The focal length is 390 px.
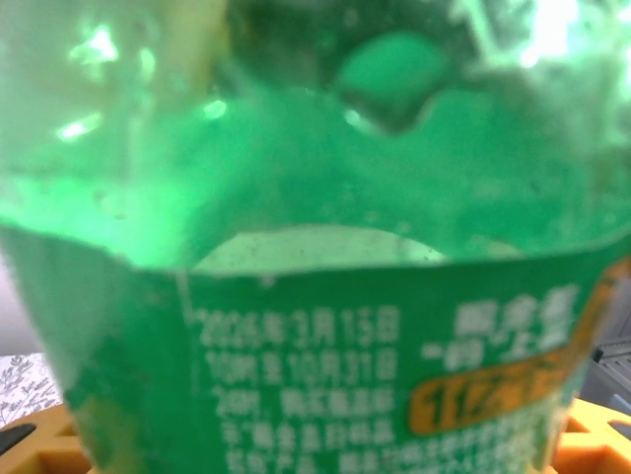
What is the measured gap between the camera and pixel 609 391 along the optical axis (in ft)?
1.412

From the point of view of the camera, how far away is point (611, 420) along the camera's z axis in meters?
0.063

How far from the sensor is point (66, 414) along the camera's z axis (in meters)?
0.068

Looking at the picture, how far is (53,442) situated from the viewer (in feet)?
0.197

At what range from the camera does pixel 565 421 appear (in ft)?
0.207

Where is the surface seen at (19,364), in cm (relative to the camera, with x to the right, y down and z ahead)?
(-45.6, 19.9, 60.0)

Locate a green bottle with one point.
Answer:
(325, 326)

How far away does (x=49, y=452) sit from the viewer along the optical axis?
58mm

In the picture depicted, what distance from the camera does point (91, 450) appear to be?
0.059 meters

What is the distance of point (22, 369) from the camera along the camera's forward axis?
1.945 ft

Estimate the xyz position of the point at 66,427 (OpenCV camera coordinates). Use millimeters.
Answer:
(-41, 32, 64)
